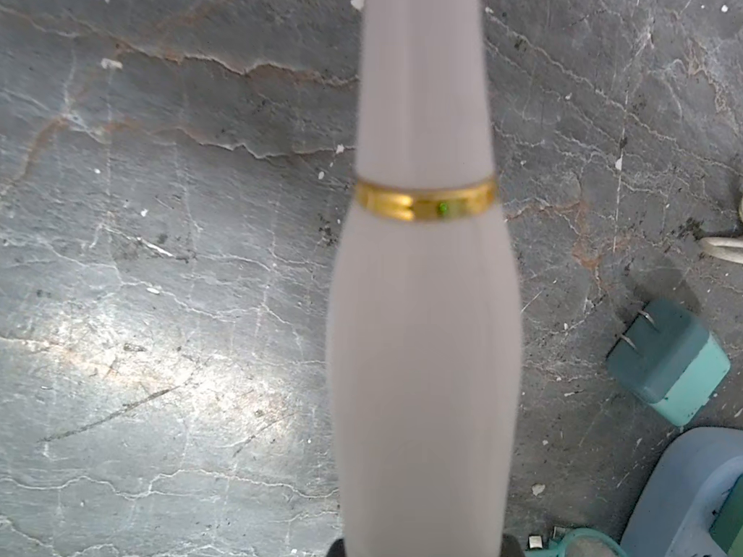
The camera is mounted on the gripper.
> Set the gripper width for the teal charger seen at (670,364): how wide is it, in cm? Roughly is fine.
5 cm
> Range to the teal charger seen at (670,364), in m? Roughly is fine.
0.21 m
